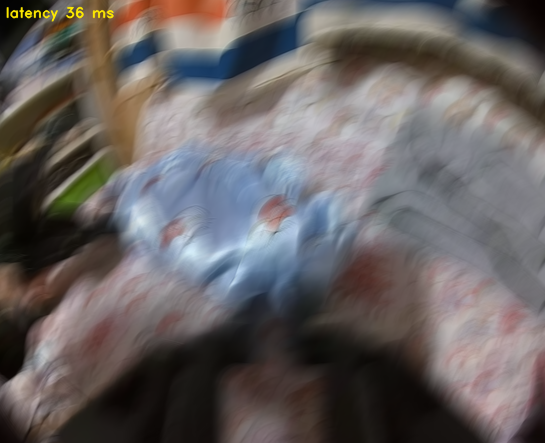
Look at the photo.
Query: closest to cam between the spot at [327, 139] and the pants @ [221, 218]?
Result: the pants @ [221, 218]
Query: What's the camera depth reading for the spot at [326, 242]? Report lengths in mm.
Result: 131 millimeters
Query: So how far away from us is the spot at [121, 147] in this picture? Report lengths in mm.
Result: 1028 millimeters
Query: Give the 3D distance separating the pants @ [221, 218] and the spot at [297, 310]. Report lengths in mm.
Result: 77 millimeters
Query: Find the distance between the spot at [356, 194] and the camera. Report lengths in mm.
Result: 224 millimeters
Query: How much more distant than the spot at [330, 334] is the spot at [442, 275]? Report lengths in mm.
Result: 61 millimeters
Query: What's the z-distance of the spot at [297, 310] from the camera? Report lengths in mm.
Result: 127 millimeters
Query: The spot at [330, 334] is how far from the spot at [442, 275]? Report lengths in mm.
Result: 138 millimeters
